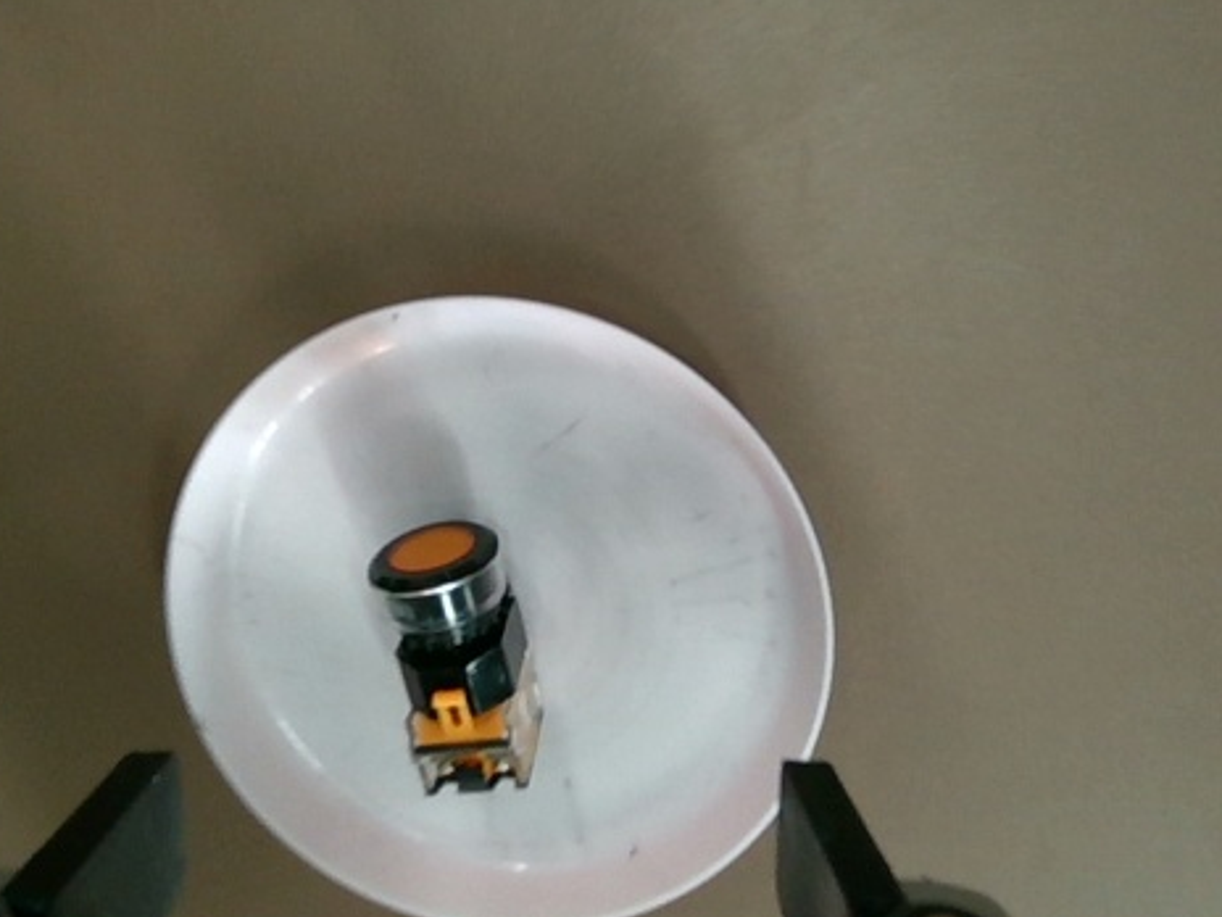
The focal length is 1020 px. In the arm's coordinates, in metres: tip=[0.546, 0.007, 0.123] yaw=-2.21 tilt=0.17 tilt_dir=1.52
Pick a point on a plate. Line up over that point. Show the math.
Plate: pixel (664, 565)
Spot straight below the gripper: (576, 533)
Gap right in the image: about 0.025 m
Gap up in the image: about -0.009 m
Image right, in the arm's axes = (cos(yaw), sin(yaw)) = (cos(-2.21), sin(-2.21)) = (-0.597, -0.803)
Image up, in the arm's axes = (-sin(yaw), cos(yaw)) = (0.803, -0.597)
Move = gap right * image right + gap up * image up = 0.025 * (-0.597, -0.803) + (-0.009) * (0.803, -0.597) = (-0.022, -0.015) m
Target = tip + move = (0.546, 0.007) + (-0.022, -0.015) = (0.524, -0.008) m
Length of the move = sqrt((-0.022)^2 + (-0.015)^2) = 0.027 m
Lined up already (within 0.02 m)? 0.027 >= 0.02, so no
